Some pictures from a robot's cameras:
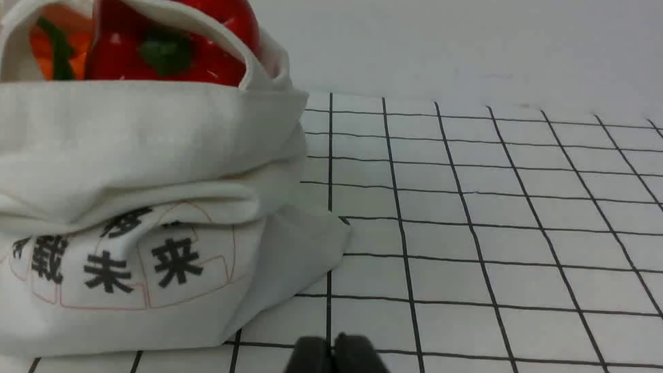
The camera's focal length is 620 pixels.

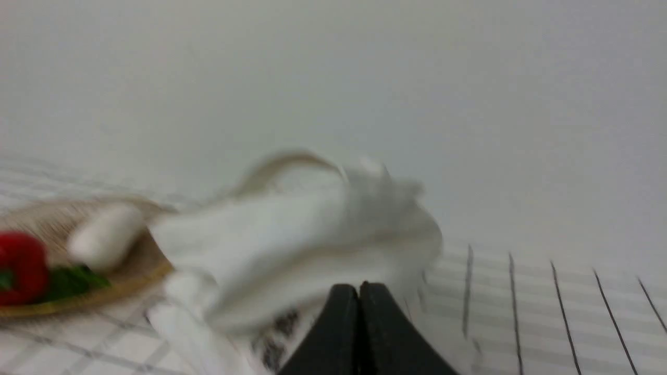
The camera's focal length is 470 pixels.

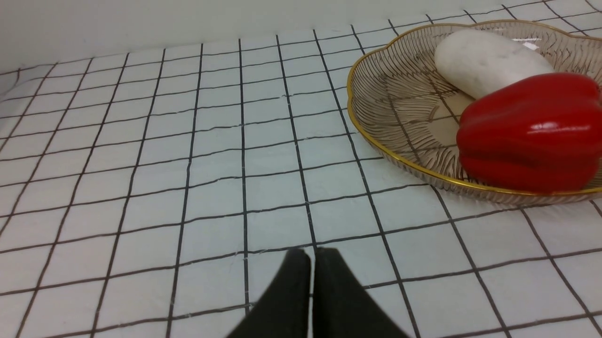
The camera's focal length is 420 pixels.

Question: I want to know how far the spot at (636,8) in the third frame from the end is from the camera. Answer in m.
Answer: 0.517

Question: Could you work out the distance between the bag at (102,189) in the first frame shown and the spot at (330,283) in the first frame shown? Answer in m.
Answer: 0.168

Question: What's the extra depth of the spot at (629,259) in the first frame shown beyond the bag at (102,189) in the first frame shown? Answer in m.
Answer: 0.172

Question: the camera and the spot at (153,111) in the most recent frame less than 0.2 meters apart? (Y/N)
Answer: N.

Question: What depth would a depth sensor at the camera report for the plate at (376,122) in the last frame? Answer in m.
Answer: 0.356

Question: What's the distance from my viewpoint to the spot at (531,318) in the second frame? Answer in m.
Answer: 0.456

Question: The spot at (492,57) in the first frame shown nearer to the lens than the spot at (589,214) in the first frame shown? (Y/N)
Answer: N.

